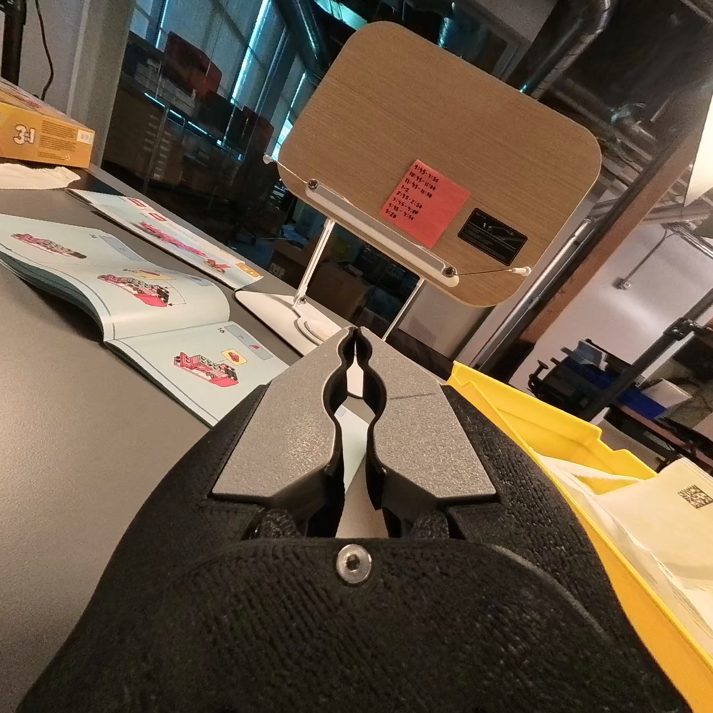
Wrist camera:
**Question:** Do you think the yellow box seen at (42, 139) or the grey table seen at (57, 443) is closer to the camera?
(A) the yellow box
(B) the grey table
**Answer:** (B) the grey table

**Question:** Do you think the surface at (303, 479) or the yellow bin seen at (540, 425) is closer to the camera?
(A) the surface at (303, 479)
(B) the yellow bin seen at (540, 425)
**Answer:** (A) the surface at (303, 479)

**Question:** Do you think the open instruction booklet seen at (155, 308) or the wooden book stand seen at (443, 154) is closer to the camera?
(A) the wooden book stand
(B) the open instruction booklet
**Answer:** (B) the open instruction booklet

